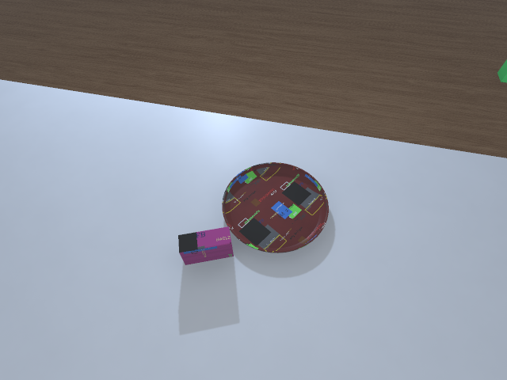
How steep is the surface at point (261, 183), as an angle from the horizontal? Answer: Approximately 0°.
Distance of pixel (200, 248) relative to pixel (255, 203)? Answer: Approximately 0.107 m.
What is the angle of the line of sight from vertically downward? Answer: Approximately 35°.
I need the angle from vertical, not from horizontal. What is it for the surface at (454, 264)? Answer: Approximately 90°.
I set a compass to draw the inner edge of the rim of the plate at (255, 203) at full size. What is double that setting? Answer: Approximately 0.136 m.
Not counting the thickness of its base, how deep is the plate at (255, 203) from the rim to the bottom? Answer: Approximately 0.010 m.
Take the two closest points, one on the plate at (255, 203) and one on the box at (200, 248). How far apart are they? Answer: Approximately 0.004 m.
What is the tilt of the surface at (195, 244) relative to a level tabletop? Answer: Approximately 0°.
